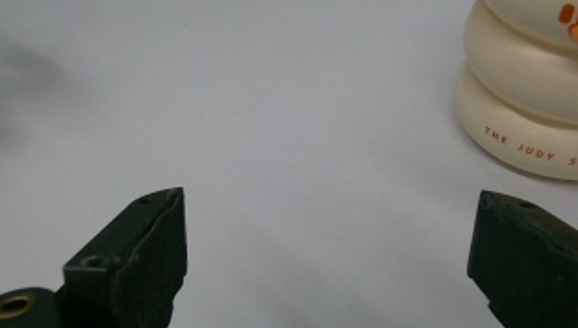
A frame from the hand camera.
Given point (454, 6) and point (308, 208), return the one closer to the camera.
a: point (308, 208) b: point (454, 6)
a

how far between point (454, 6) and point (188, 80)
a: 11 cm b: 21 cm
b

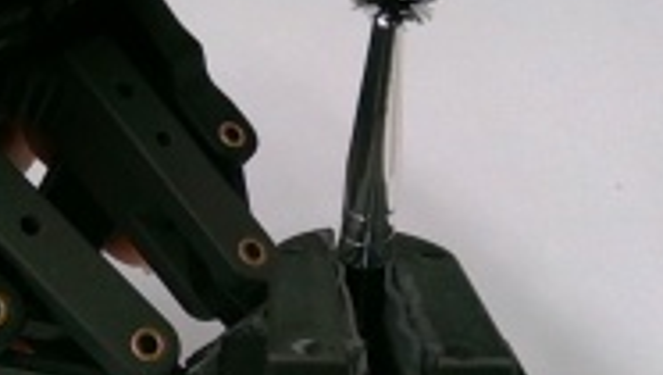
Given point (443, 198) and point (386, 266), return the one closer to the camera.
a: point (443, 198) b: point (386, 266)
b

how far between point (308, 333) and point (183, 141)
a: 8 cm b: 14 cm
a

